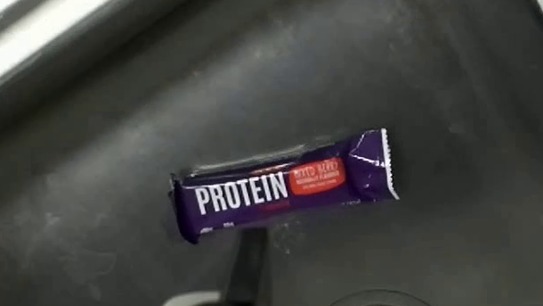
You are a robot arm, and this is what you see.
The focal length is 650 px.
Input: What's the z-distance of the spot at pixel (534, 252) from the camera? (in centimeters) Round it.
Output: Roughly 43cm.
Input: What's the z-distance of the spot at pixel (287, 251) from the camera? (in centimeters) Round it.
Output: Roughly 44cm.
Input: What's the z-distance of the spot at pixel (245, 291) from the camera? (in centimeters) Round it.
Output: Roughly 13cm.
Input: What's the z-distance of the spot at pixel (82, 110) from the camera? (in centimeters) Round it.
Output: Roughly 42cm.
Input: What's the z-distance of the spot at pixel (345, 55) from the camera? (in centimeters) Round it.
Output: Roughly 41cm.
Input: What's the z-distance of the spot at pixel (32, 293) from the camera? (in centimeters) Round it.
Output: Roughly 44cm.
